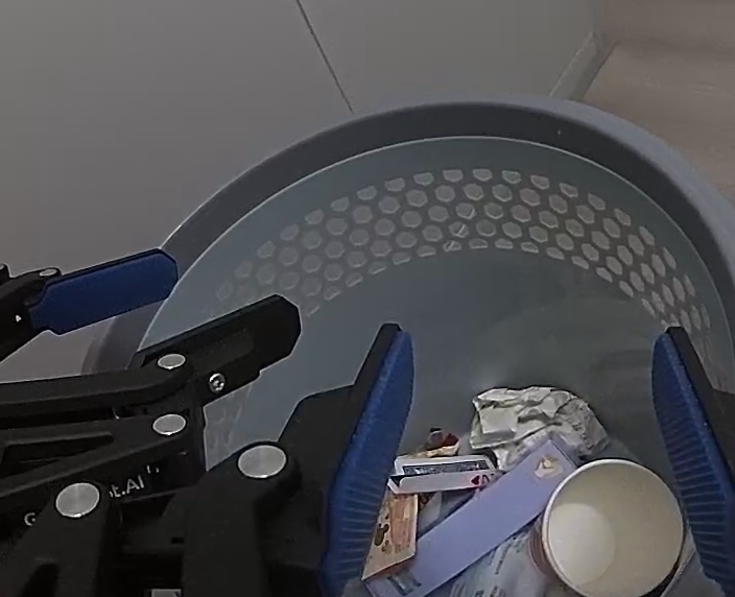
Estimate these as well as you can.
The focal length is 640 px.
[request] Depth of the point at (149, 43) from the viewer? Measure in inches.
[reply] 16.3 inches
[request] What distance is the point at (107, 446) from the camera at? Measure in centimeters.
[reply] 12.0 centimeters
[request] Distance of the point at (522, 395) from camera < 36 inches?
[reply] yes
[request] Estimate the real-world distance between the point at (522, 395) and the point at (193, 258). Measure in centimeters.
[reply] 21.7 centimeters
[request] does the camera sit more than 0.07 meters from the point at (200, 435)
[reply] yes
